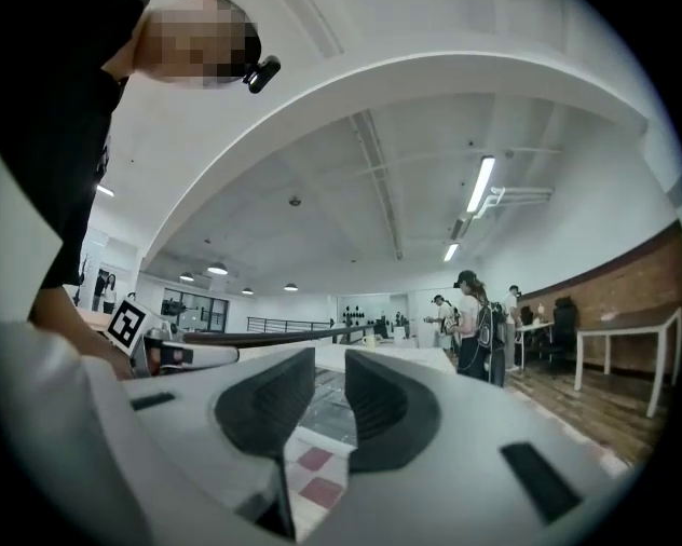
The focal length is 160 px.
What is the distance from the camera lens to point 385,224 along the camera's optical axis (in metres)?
4.081

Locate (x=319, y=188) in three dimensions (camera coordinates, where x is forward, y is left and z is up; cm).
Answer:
(291.9, 39.4, 163.6)

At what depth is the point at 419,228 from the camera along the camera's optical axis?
4.133 meters

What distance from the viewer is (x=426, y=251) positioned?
555.7 centimetres

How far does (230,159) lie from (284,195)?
2.354 m

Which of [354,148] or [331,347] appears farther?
[354,148]

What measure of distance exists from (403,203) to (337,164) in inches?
64.50

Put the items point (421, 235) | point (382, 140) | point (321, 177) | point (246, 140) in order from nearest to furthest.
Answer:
1. point (246, 140)
2. point (382, 140)
3. point (321, 177)
4. point (421, 235)

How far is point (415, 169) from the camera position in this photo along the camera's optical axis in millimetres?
2403

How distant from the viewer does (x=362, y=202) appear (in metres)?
3.303

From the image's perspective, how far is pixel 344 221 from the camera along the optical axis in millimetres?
3984

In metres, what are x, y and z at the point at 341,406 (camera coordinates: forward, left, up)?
(0.535, -0.008, -0.522)

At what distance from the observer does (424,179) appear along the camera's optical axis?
2.579m

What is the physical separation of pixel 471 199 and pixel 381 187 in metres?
1.577

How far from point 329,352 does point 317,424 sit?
0.833 feet

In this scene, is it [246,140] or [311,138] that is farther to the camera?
[311,138]

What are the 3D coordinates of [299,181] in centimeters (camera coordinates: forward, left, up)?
(273.4, 75.5, 169.4)

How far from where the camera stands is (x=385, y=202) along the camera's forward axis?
127.72 inches

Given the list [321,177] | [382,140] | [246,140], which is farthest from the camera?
[321,177]

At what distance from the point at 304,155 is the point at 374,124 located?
3.804 ft

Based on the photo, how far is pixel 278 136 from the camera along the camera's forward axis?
781 millimetres

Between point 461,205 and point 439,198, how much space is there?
64.8cm

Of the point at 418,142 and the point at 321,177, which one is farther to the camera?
the point at 321,177
